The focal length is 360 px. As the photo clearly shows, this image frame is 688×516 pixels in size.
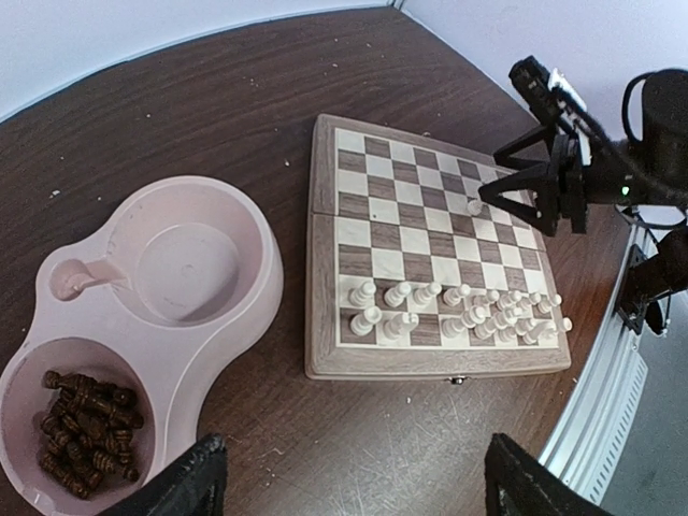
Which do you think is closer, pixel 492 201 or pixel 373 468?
pixel 373 468

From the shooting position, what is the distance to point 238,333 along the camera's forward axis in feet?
0.821

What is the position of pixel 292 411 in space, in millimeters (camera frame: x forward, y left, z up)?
(269, 48, -113)

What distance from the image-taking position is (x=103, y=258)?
0.224 m

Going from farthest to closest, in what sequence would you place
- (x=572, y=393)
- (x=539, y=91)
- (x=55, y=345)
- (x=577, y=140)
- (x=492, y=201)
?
(x=572, y=393) → (x=492, y=201) → (x=577, y=140) → (x=539, y=91) → (x=55, y=345)

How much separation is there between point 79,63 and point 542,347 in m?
0.673

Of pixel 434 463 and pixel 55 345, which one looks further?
pixel 434 463

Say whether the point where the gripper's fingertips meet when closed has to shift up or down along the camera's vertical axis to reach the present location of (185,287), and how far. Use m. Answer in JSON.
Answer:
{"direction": "up", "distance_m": 0.037}

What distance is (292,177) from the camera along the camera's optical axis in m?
0.367

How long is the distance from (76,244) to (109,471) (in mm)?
168

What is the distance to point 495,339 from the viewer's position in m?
0.327

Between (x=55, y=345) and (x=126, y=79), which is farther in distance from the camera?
(x=126, y=79)

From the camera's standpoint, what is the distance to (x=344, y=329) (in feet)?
0.938

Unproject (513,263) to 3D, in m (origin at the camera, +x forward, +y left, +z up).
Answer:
(0.376, -0.177, 0.005)

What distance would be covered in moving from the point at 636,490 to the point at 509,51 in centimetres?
81.4

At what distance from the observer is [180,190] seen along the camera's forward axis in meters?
0.272

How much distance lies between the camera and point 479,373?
309 mm

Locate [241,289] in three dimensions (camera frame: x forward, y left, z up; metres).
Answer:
(0.265, 0.085, -0.016)

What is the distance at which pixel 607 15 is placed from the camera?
432mm

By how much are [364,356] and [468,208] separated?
213 millimetres

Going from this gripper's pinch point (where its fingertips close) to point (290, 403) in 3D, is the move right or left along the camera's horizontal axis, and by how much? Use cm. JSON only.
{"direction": "left", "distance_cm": 5.1}

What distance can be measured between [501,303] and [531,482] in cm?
29.5

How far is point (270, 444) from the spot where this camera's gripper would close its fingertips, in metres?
0.190

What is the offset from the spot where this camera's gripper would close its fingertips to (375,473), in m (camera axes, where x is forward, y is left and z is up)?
(0.171, -0.017, -0.114)

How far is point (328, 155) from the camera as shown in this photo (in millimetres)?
362

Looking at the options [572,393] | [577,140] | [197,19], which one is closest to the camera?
[577,140]

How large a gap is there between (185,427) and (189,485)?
0.173 m
